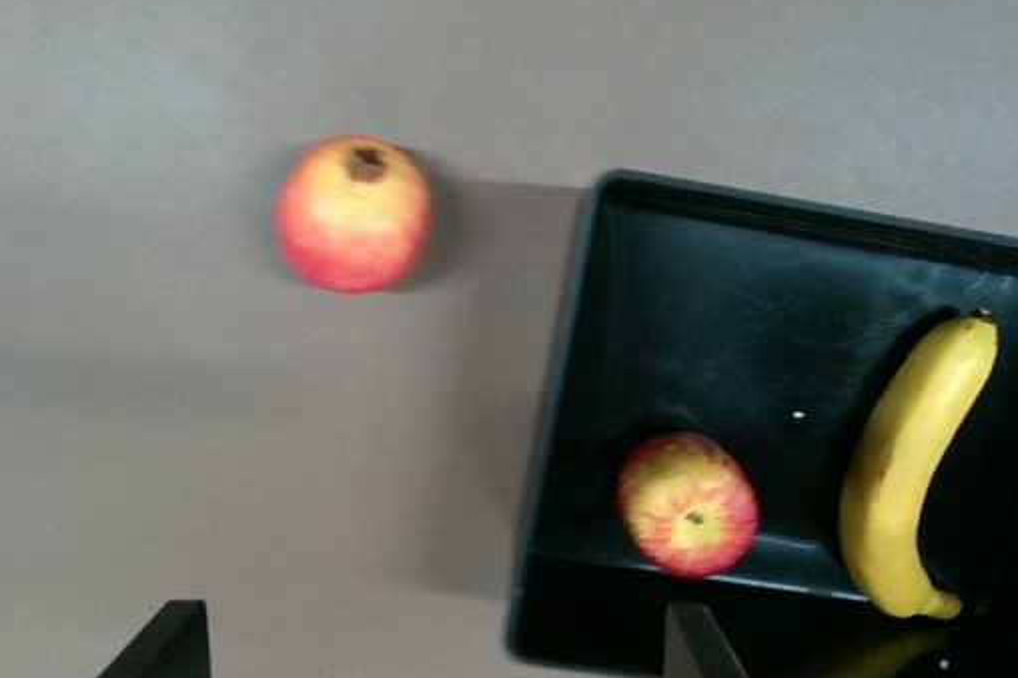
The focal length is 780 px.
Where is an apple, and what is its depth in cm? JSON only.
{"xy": [688, 504], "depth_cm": 40.3}
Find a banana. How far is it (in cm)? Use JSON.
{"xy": [910, 464], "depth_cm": 42.6}
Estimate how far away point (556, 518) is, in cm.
47.9
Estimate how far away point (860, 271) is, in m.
0.441
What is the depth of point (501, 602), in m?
0.492
